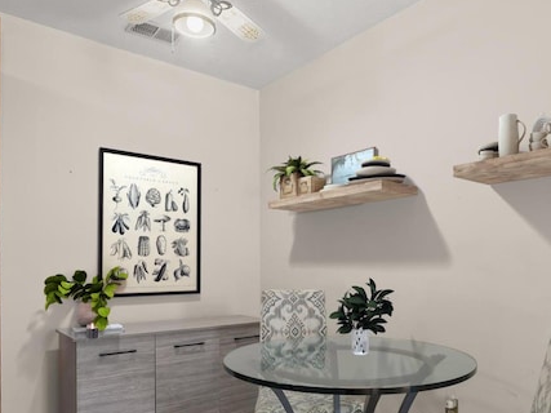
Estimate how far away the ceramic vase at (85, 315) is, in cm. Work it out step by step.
Edges: (83, 302), (83, 327)
Actual size ≈ 15.4 cm
Size in pixels = 327 - 302 = 25 px
Focal length ≈ 440 px
Depth = focal length · actual size / size in pixels = 440 · 15.4 / 25 = 271.0 cm
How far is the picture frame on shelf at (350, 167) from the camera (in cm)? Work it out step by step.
Edges: (330, 167), (378, 153)
Actual size ≈ 35.0 cm
Size in pixels = √((378 - 330)² + (167 - 153)²) = 50 px
Depth = focal length · actual size / size in pixels = 440 · 35.0 / 50 = 308.0 cm
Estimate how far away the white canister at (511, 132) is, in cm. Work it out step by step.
Edges: (512, 113), (511, 155)
Actual size ≈ 18.5 cm
Size in pixels = √((512 - 511)² + (155 - 113)²) = 42 px
Depth = focal length · actual size / size in pixels = 440 · 18.5 / 42 = 193.8 cm
